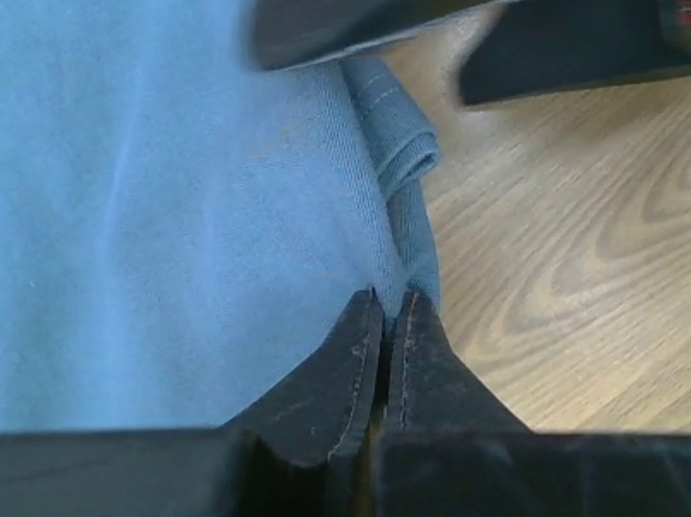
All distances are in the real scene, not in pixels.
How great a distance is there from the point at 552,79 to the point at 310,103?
74mm

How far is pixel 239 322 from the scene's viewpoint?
8.48 inches

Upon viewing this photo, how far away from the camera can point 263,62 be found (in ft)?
0.483

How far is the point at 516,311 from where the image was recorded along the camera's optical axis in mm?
228

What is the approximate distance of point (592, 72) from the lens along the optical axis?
7.50 inches

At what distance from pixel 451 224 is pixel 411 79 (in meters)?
0.051

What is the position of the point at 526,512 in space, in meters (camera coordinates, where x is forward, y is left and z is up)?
(0.031, -0.009, -0.012)

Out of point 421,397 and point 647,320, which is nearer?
point 421,397

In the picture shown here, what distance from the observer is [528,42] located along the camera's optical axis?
20.2 centimetres

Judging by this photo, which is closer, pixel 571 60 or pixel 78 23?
pixel 571 60

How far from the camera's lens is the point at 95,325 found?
0.225 meters

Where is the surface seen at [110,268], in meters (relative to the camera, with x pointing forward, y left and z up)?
(0.222, 0.074, -0.003)

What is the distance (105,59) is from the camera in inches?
8.56

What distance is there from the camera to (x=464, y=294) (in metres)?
0.229

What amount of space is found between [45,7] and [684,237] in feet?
0.729

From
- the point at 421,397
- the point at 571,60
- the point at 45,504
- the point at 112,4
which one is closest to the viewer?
the point at 45,504

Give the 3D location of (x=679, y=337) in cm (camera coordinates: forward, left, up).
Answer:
(22.3, -11.6, -2.8)

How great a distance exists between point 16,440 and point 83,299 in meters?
0.201

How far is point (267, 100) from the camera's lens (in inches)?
8.09

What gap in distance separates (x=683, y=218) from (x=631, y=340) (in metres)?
0.046

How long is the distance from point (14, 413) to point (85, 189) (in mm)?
76

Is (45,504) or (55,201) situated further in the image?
(55,201)

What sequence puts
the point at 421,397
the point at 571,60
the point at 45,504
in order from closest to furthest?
the point at 45,504 < the point at 421,397 < the point at 571,60
